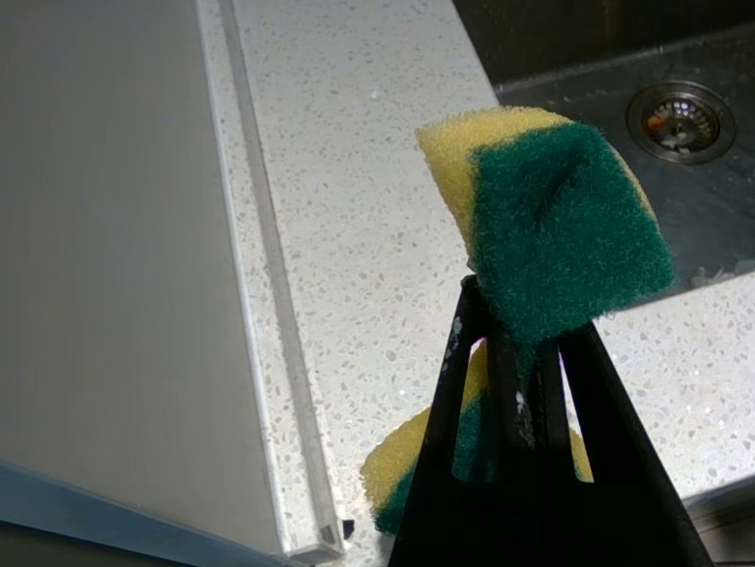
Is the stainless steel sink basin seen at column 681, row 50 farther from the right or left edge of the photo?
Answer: Left
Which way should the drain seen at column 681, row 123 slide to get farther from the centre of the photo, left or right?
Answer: Right
